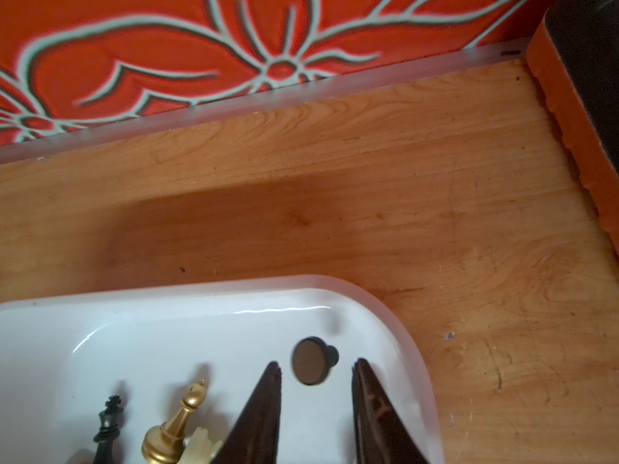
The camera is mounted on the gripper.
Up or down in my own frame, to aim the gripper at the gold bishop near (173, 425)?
down

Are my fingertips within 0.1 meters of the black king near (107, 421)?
nope

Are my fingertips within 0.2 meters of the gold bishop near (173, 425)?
yep

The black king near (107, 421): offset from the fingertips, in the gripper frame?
left 0.136 meters; down 0.091 meters; forward 0.033 meters

